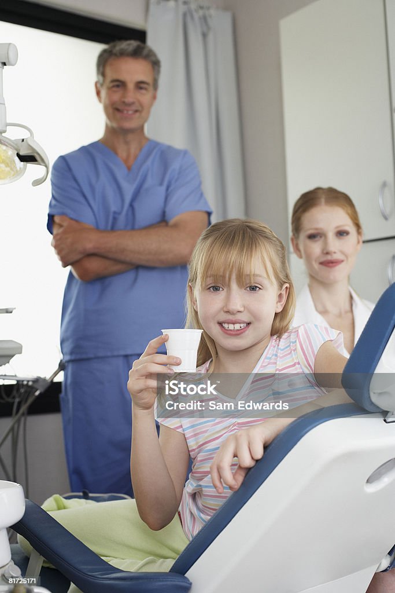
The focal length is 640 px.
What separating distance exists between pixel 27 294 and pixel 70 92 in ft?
3.06

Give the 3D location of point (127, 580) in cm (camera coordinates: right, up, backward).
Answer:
(-9, -38, -86)

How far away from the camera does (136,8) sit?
3.02 meters

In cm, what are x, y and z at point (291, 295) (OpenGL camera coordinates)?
(19, 0, -127)

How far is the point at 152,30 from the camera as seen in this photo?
117 inches

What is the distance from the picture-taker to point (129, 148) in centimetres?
240

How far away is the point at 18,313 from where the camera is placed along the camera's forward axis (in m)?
2.69

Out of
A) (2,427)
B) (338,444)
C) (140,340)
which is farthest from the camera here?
(2,427)

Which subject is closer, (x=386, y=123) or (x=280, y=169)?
(x=386, y=123)

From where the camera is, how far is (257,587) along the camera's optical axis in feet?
2.97

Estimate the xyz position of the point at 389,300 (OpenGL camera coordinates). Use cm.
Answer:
(25, -1, -83)

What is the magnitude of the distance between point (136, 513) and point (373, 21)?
203cm

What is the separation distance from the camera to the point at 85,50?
117 inches

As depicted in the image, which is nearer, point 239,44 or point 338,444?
point 338,444

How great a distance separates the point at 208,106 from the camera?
3.12 metres

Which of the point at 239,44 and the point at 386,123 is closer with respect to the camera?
the point at 386,123

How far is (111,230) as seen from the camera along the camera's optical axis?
2256 mm

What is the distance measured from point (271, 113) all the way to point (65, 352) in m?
1.59

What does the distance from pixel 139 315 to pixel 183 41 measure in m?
1.52

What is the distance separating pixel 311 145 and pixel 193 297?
1626mm

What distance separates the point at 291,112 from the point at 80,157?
986mm

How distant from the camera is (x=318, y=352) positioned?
1.14 meters

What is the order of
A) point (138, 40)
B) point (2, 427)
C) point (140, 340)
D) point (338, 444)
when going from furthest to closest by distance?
point (138, 40) > point (2, 427) > point (140, 340) > point (338, 444)
